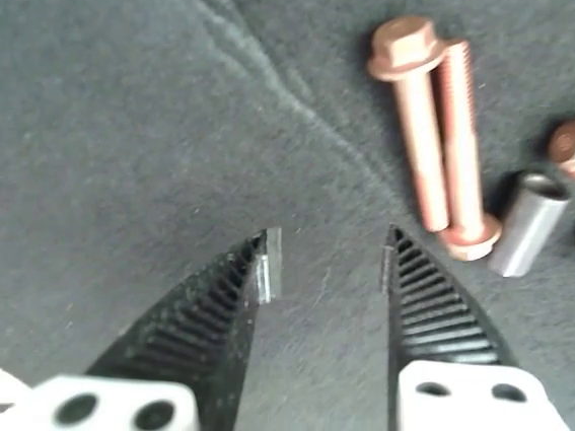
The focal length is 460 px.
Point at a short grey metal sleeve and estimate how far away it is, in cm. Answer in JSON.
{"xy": [542, 198], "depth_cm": 13.6}
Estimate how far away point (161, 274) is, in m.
0.18
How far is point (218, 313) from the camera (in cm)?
9.7
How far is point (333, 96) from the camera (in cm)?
13.6
